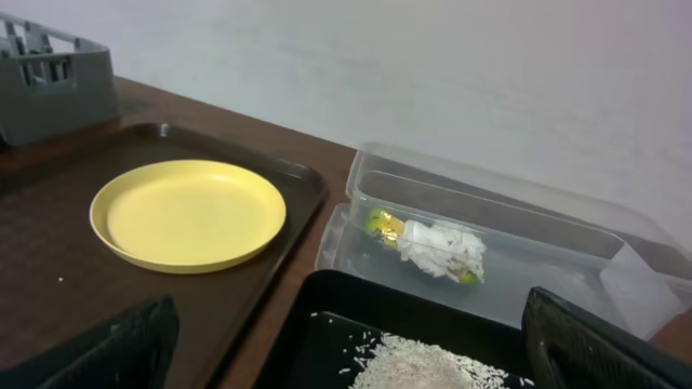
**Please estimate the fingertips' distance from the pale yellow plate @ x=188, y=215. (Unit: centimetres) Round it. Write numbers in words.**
Thirty-two centimetres.

